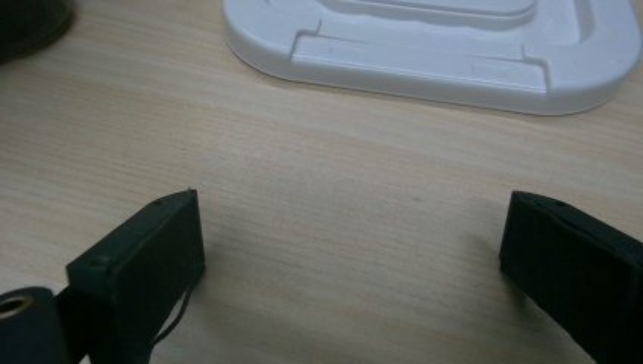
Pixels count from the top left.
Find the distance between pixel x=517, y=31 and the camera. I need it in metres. It's 0.139 m away.
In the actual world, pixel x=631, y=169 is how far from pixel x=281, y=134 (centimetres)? About 12.3 cm apart.
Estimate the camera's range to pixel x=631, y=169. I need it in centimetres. Somewhere near 11.3 cm.
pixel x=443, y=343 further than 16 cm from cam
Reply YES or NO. NO
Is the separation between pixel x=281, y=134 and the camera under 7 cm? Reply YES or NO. NO
